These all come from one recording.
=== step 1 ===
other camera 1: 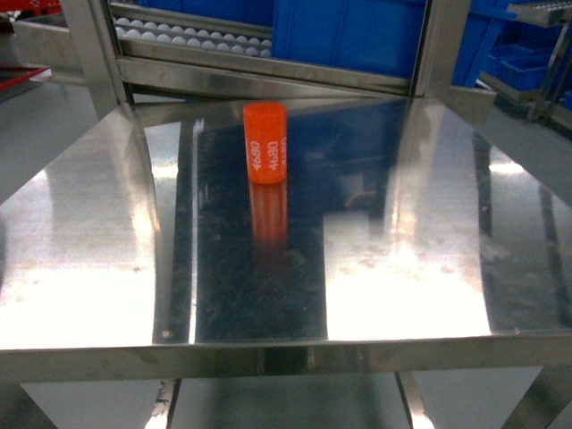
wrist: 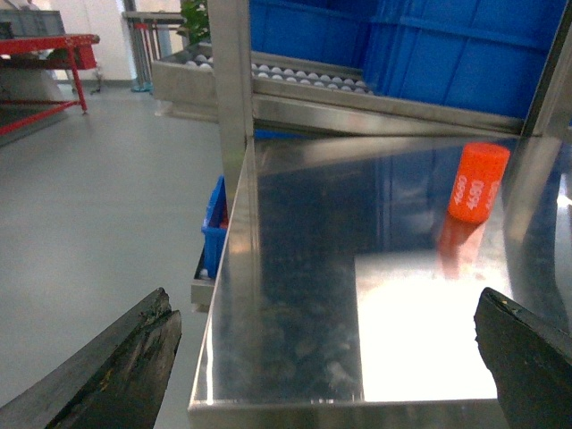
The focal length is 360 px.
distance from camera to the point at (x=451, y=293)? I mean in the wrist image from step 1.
314 millimetres.
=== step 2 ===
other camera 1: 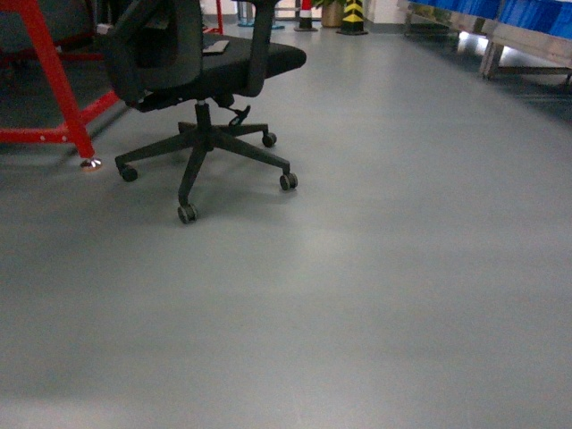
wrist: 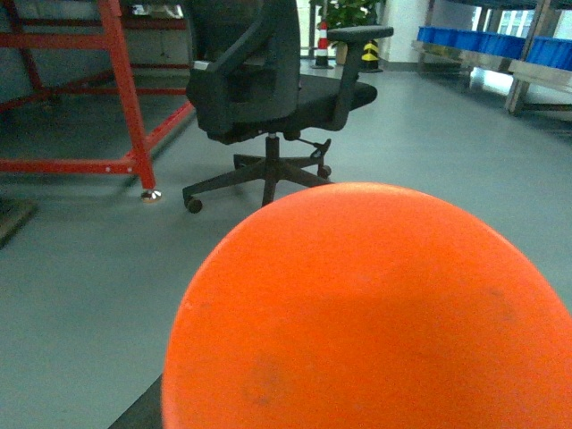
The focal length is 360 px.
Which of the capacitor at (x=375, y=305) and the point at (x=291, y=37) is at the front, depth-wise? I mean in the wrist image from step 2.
The capacitor at (x=375, y=305).
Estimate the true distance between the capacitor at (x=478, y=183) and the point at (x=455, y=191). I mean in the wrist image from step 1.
31 millimetres.
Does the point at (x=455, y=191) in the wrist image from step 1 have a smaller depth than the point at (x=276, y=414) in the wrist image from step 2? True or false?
False.
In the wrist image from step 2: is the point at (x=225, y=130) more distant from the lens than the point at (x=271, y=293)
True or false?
True.
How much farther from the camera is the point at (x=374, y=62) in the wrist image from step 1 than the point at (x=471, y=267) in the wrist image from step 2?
826 millimetres.
